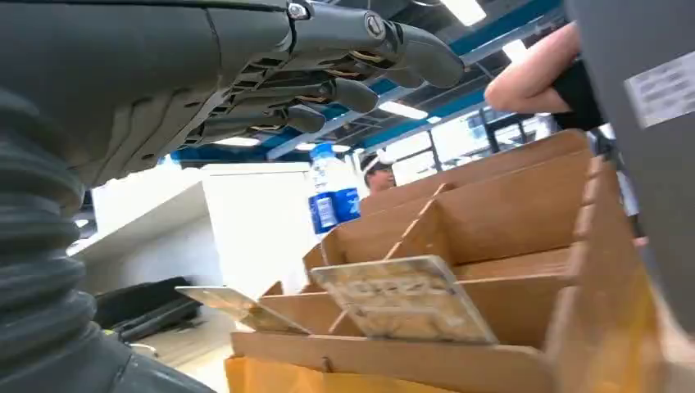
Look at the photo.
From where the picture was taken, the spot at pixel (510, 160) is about 23.9 centimeters away.
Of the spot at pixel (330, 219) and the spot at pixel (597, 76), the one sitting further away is the spot at pixel (330, 219).
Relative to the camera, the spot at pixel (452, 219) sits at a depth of 26.1 centimeters.
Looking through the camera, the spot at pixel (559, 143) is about 21.9 centimeters away.
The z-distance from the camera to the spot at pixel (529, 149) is 23.1 centimeters.
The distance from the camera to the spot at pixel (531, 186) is 22.5 centimeters.
